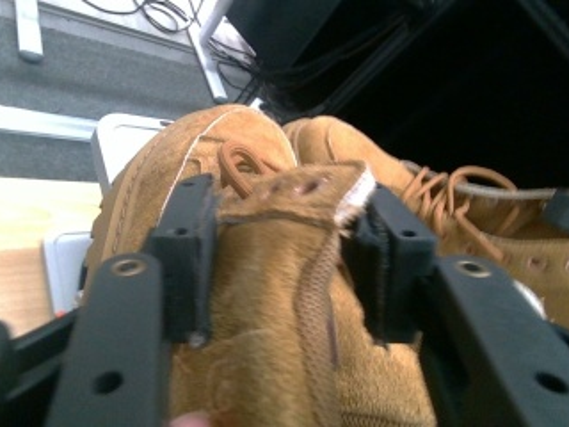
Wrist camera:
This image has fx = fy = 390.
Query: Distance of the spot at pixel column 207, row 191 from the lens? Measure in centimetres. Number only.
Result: 10
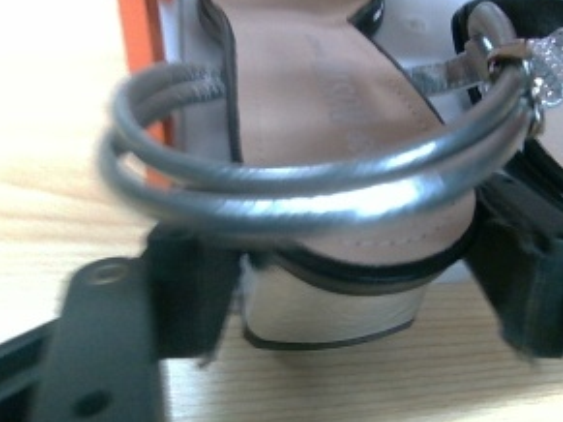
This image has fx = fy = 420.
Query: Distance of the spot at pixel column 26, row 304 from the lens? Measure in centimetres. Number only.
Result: 13
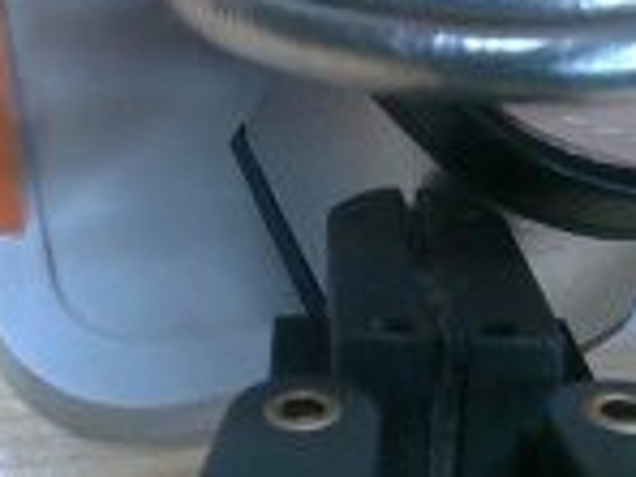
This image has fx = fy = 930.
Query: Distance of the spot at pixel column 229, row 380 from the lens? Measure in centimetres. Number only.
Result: 13
